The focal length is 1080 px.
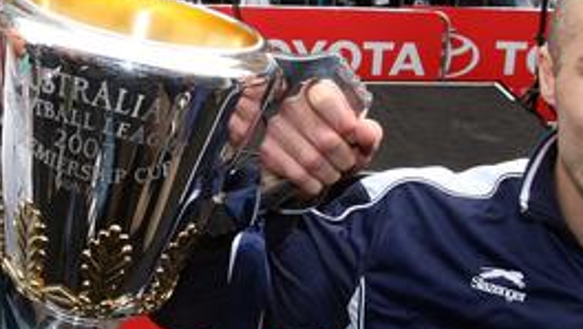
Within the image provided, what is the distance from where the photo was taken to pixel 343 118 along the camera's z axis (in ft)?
5.62

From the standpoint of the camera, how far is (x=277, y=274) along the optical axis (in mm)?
2105

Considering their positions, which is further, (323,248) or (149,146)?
(323,248)

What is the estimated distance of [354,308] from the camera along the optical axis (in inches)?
89.5

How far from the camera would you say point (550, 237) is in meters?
2.23

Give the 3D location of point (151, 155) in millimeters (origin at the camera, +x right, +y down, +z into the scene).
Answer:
(-201, -12, 1541)

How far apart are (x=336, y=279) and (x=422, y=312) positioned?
184mm

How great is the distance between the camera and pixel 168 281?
5.84 feet

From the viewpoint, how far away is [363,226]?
2.28 meters

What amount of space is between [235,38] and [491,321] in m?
0.88

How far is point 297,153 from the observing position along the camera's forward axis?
176 cm

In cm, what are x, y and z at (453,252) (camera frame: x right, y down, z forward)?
(32, 17, 224)

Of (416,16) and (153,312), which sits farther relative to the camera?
(416,16)

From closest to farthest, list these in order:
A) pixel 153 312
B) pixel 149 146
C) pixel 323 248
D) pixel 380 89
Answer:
1. pixel 149 146
2. pixel 153 312
3. pixel 323 248
4. pixel 380 89

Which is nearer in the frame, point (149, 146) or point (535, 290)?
point (149, 146)

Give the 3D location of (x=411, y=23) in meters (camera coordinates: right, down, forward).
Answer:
(1.09, -1.30, 10.04)

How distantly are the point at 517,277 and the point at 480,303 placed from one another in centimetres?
9

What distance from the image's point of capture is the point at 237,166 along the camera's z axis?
1840 mm

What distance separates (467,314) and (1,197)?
0.97 m

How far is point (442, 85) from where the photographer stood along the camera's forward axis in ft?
31.0

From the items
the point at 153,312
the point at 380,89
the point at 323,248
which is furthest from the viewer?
the point at 380,89

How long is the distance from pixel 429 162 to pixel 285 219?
5.80 m

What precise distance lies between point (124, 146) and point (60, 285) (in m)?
0.29
